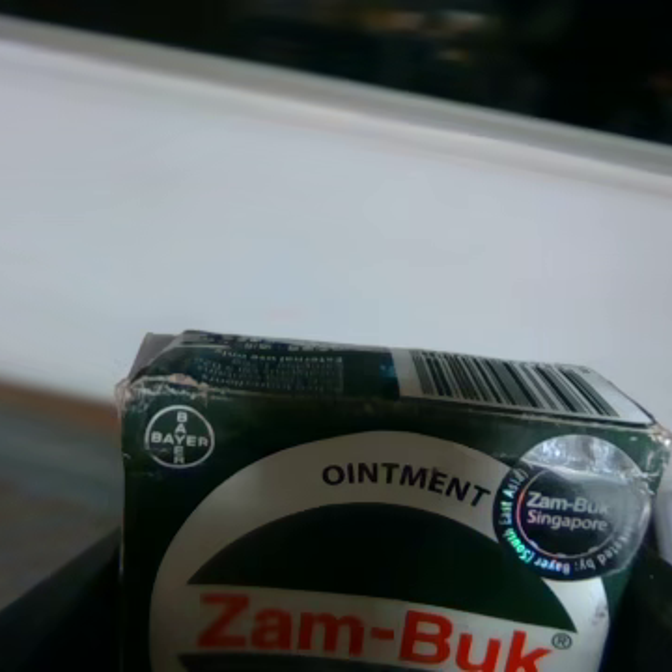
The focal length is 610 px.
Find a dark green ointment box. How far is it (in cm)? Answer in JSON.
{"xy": [389, 497], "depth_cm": 6.9}
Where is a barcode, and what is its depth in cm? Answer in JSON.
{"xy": [549, 389], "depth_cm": 7.7}
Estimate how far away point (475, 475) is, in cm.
6.8
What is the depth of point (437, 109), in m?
0.479
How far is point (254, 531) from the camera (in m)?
0.069
